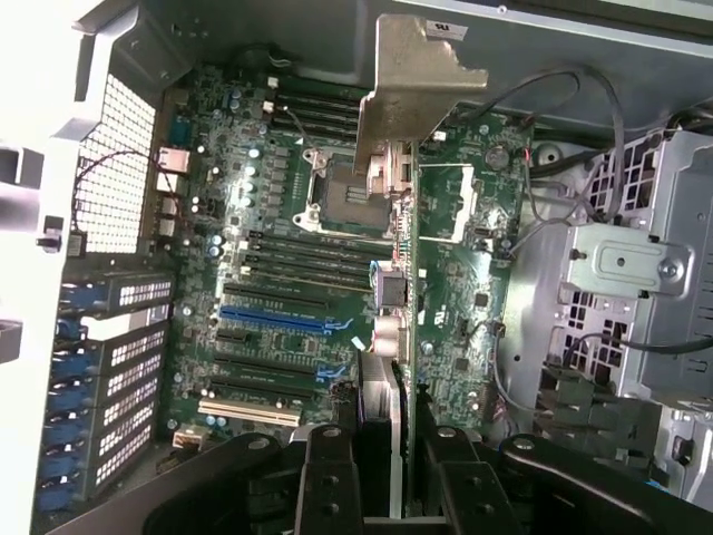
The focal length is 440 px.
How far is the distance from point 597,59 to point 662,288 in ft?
0.536

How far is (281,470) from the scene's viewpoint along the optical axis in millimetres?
99

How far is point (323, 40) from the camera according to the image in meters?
0.309

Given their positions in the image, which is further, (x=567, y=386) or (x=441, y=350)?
(x=441, y=350)

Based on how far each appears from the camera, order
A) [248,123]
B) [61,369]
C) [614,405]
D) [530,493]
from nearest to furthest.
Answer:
1. [530,493]
2. [61,369]
3. [614,405]
4. [248,123]

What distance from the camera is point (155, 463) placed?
1.132 ft

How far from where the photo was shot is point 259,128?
37.1 centimetres

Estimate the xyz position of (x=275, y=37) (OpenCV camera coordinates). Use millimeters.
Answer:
(-58, -170, 315)

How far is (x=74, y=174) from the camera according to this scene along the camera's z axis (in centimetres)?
22.5

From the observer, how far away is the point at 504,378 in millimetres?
399

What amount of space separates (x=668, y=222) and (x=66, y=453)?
0.429m

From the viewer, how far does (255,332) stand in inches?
14.93

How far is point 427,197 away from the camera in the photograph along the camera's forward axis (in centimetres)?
37.9

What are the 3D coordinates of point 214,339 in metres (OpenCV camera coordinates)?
(-0.122, 0.057, 0.379)

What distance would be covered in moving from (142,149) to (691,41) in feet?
1.172

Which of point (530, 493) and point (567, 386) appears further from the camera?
point (567, 386)

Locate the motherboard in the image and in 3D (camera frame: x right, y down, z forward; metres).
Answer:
(277, 278), at (-0.066, 0.004, 0.372)

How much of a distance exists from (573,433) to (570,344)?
0.303 feet
